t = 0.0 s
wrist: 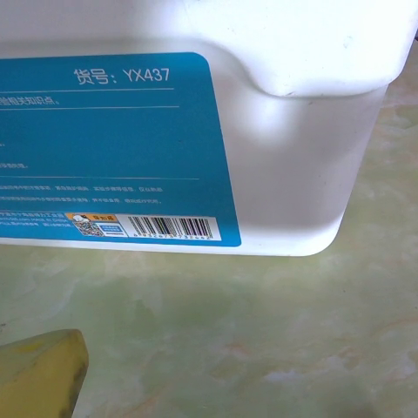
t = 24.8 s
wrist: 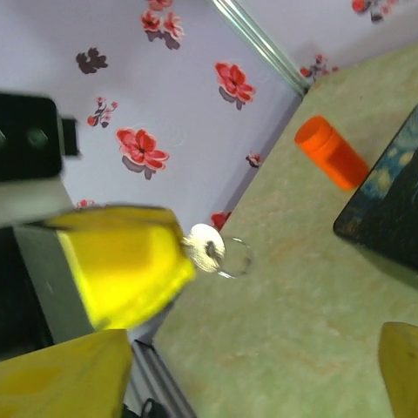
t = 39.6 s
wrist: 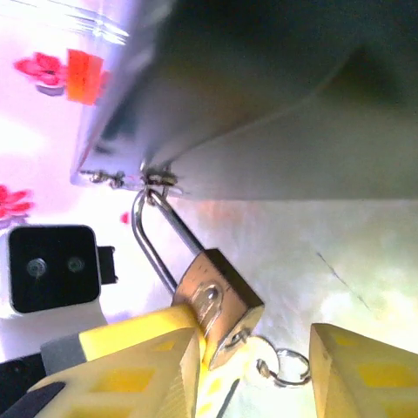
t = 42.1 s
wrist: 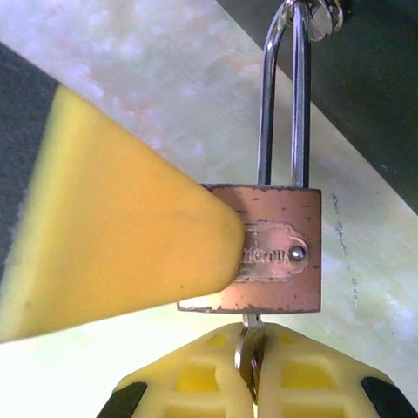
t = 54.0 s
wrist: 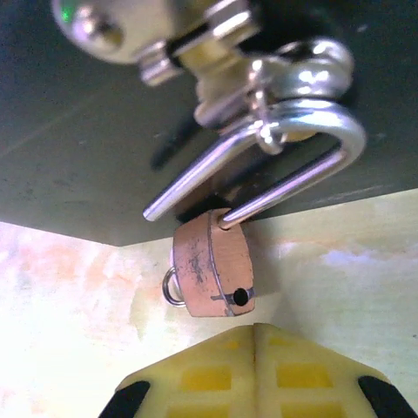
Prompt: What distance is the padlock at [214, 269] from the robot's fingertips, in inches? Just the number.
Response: 0.9

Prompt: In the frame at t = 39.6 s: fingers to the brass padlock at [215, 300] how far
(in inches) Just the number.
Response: 0.7

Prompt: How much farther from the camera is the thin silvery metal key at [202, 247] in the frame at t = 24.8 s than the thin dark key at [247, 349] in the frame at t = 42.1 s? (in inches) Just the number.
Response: 1.7

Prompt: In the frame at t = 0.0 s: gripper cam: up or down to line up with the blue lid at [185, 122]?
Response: up

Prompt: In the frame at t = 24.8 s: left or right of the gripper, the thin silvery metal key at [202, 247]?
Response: left

